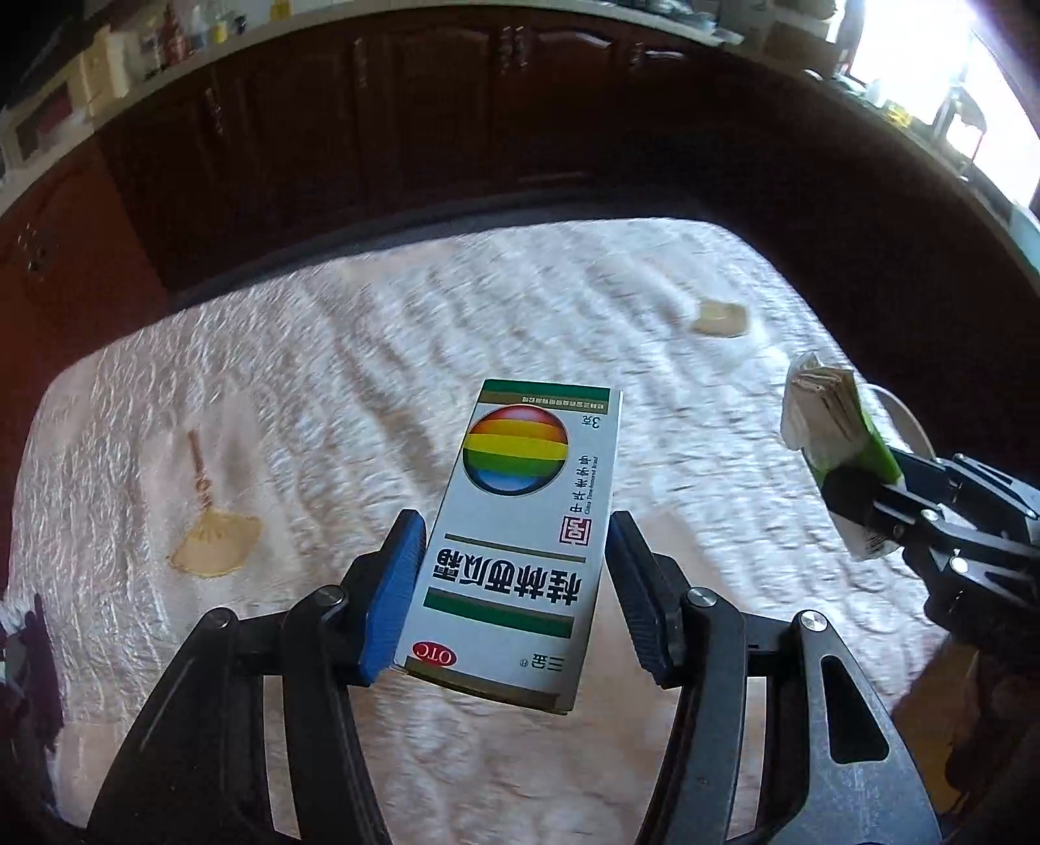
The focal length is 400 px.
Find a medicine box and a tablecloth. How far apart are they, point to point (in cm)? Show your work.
Medicine box: pixel (520, 539), depth ≈ 10.7 cm
Tablecloth: pixel (325, 363), depth ≈ 23.7 cm
Offset in the image plane ≈ 14.3 cm
Depth offset = 23.7 − 10.7 = 13.0 cm
Total distance = √(offset in the image plane² + depth offset²) = √(14.3² + 13.0²) = 19.3 cm
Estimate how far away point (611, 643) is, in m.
0.163
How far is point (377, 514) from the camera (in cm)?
19.2
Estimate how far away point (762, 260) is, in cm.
33.0
